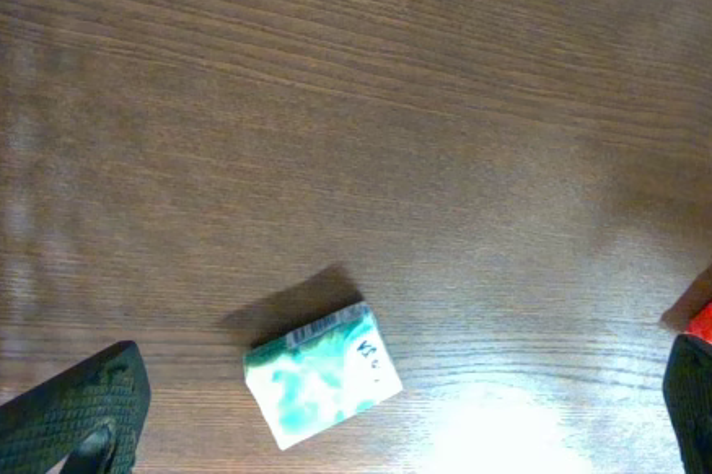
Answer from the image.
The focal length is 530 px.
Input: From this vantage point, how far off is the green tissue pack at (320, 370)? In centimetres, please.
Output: 28.2 cm.
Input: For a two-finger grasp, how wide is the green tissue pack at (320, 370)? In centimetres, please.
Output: 7.2 cm.
